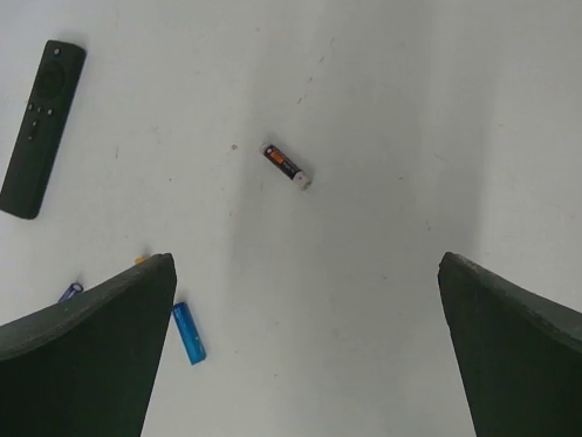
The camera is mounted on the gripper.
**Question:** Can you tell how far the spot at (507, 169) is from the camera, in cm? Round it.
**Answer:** The spot at (507, 169) lies at roughly 26 cm from the camera.

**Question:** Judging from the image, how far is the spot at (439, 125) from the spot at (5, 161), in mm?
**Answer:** The distance separating the spot at (439, 125) and the spot at (5, 161) is roughly 371 mm.

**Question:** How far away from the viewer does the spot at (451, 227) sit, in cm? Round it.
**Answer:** From the viewpoint of this photo, the spot at (451, 227) is 27 cm away.

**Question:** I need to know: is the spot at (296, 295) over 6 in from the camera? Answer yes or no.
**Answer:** yes

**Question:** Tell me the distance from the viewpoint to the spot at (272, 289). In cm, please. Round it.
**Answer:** The spot at (272, 289) is at a depth of 31 cm.

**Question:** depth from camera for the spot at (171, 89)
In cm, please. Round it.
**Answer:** The spot at (171, 89) appears at a camera distance of 35 cm.

